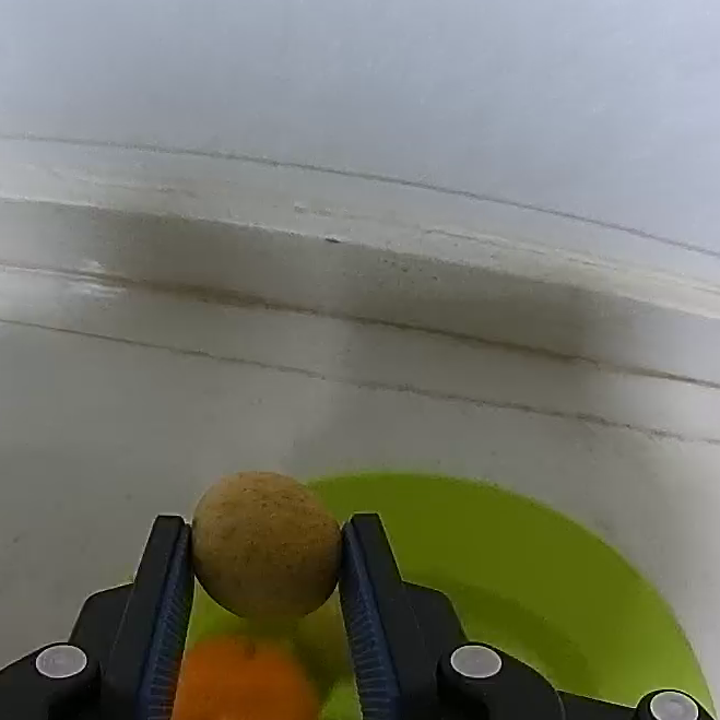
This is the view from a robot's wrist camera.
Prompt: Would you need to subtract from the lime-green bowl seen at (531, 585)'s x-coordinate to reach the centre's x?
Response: yes

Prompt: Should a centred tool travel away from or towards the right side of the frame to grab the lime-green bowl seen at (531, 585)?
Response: towards

